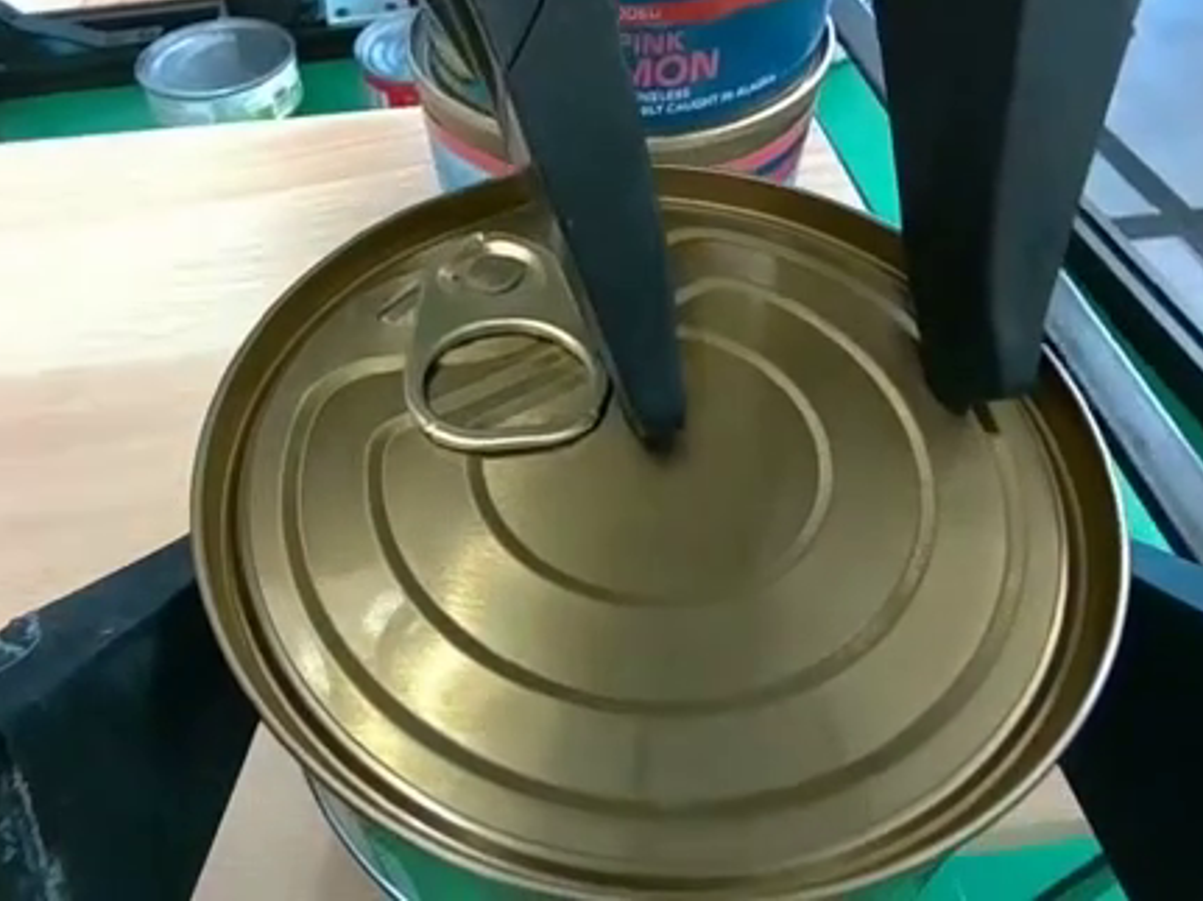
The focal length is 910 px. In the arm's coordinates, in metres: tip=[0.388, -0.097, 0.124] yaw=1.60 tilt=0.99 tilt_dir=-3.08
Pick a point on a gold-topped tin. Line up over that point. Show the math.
Gold-topped tin: pixel (662, 595)
Going straight down, the gripper lands at: (661, 555)
Gap right in the image ≈ 0.000 m
Gap up in the image ≈ -0.017 m
Image right, in the arm's axes = (cos(yaw), sin(yaw)) = (cos(1.60), sin(1.60)) = (-0.029, 1.000)
Image up, in the arm's axes = (-sin(yaw), cos(yaw)) = (-1.000, -0.029)
Move = gap right · image right + gap up · image up = 0.000 · (-0.029, 1.000) + (-0.017) · (-1.000, -0.029) = (0.017, 0.000) m
New position = tip + move = (0.388, -0.097) + (0.017, 0.000) = (0.405, -0.097) m
Length of the move = √(0.017² + 0.000²) = 0.017 m
Lined up to begin with (within 0.02 m)? 0.017 < 0.02, so yes
